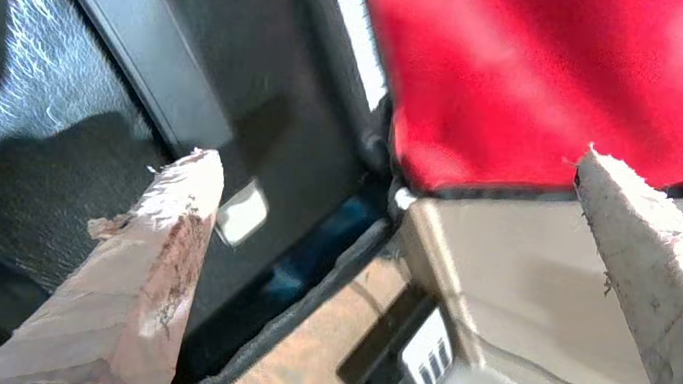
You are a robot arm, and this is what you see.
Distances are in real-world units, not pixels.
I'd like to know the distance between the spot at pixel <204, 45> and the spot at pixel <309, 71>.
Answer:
It's about 6.0 cm.
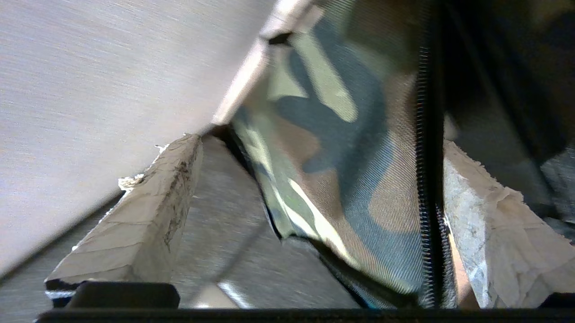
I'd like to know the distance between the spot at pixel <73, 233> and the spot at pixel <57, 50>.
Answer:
It's about 52.2 cm.
